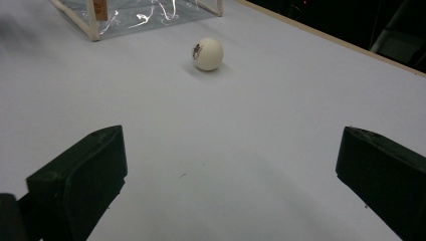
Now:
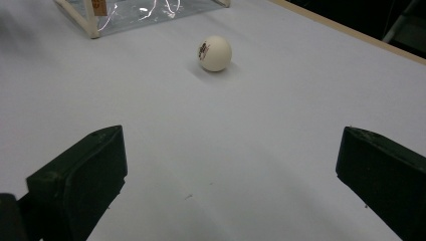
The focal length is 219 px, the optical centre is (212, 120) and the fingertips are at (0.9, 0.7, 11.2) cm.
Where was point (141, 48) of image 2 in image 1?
[139, 50]
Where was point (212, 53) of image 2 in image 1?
[205, 53]
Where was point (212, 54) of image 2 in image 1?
[205, 54]
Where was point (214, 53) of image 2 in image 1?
[207, 53]
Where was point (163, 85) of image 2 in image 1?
[159, 82]
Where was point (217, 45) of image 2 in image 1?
[209, 46]
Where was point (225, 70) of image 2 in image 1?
[218, 70]
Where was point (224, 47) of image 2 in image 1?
[216, 48]
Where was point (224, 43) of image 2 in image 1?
[216, 44]
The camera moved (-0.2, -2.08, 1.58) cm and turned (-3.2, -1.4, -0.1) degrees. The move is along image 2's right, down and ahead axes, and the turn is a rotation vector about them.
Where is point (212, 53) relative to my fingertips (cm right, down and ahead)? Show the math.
In image 1: (205, 53)
Lens distortion: small
Without the rotation = (205, 53) rotated by (3.2, 1.4, 0.1) degrees = (210, 39)
Disparity in y = 39 - 53 = -14 px
Pixels from centre = 39 - 120 = -81 px
Depth = (focal length * move down - pixels from centre * move ahead) / disparity = (219 * (-2.08) - (-81) * 1.58) / (-14) = (-455.52 - (-127.98)) / (-14) = -327.54 / (-14) = 23.4 cm
Right of the camera = (x - centre x) * depth / focal length = (212 - 212) * 23.4 / 219 = 0.0 cm
Down from the camera = (y - centre y) * depth / focal length = (53 - 120) * 23.4 / 219 = -7.2 cm
Offset = (right, down, depth) - fingertips = (0.0, -7.2, 23.4) - (0.9, 0.7, 11.2) = (-0.9, -7.9, 12.2) cm
Would the fingertips close on that exact spot? no
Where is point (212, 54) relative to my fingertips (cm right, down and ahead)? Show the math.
In image 1: (205, 54)
Lens distortion: small
Without the rotation = (205, 54) rotated by (3.2, 1.4, 0.1) degrees = (210, 40)
Disparity in y = 40 - 54 = -14 px
Pixels from centre = 40 - 120 = -80 px
Depth = (focal length * move down - pixels from centre * move ahead) / disparity = (219 * (-2.08) - (-80) * 1.58) / (-14) = (-455.52 - (-126.4)) / (-14) = -329.12 / (-14) = 23.5 cm
Right of the camera = (x - centre x) * depth / focal length = (212 - 212) * 23.5 / 219 = 0.0 cm
Down from the camera = (y - centre y) * depth / focal length = (54 - 120) * 23.5 / 219 = -7.1 cm
Offset = (right, down, depth) - fingertips = (0.0, -7.1, 23.5) - (0.9, 0.7, 11.2) = (-0.9, -7.8, 12.3) cm
Would the fingertips close on that exact spot? no
